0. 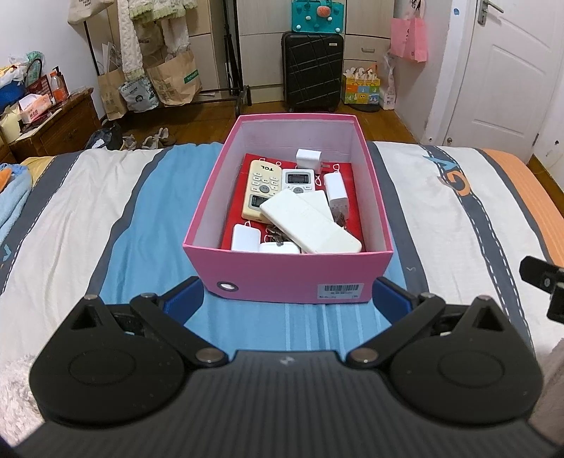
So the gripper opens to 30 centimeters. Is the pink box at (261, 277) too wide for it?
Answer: No
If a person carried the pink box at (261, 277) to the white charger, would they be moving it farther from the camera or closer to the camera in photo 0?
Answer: farther
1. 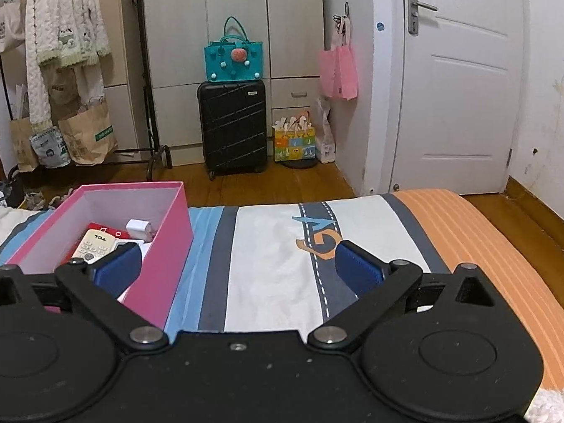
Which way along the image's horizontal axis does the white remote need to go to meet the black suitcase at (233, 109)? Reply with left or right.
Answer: right
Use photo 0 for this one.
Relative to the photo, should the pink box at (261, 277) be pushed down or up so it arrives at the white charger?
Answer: up
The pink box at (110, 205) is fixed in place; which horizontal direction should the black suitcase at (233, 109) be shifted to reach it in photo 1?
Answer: left
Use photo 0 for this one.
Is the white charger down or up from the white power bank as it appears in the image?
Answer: up
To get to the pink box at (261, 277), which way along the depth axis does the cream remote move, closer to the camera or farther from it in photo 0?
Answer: closer
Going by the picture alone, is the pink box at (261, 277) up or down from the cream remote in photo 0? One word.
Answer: down
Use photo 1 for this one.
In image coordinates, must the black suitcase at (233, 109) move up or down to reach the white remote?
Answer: down
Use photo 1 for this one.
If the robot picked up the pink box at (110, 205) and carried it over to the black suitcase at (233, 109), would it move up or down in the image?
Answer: up
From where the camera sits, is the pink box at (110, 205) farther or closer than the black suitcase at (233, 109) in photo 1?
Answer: closer
